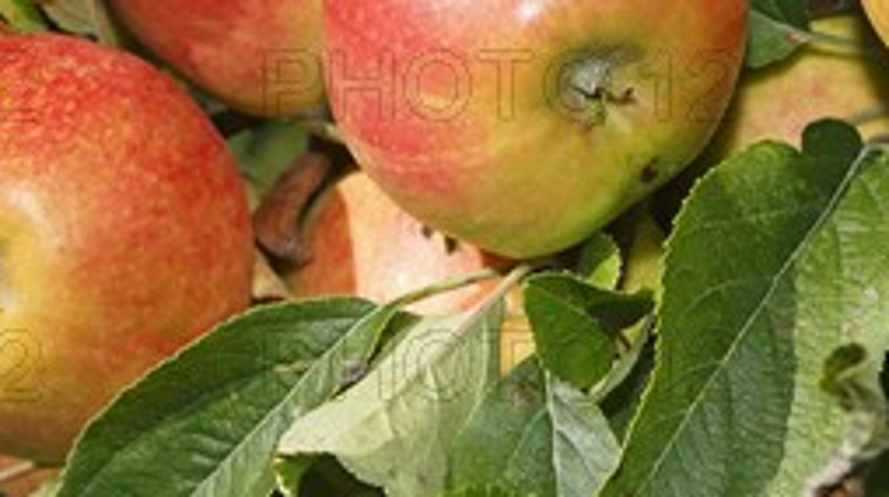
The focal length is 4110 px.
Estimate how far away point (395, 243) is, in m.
0.638
